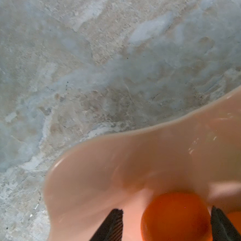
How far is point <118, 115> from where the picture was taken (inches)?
around 5.8 in
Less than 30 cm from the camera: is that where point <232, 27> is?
yes
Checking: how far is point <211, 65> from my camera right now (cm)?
around 12.5 cm
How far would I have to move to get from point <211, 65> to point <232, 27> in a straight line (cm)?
around 3.1 cm
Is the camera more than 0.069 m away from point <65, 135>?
yes
